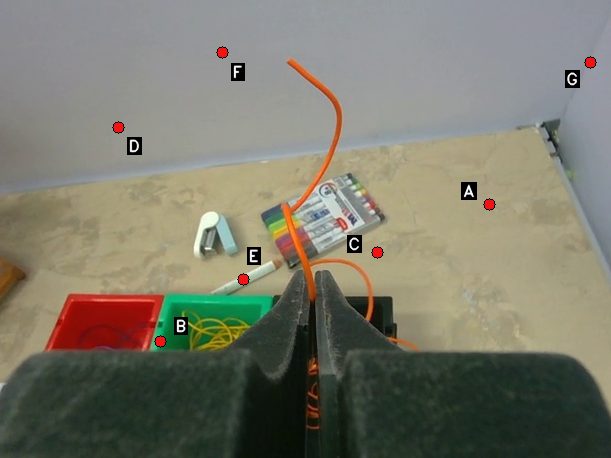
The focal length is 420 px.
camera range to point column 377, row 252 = 52.1 cm
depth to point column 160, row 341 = 42.0 cm
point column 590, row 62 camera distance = 51.5 cm
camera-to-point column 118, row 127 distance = 60.7 cm
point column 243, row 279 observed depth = 52.5 cm
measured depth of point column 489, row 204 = 53.1 cm
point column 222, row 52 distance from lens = 50.8 cm
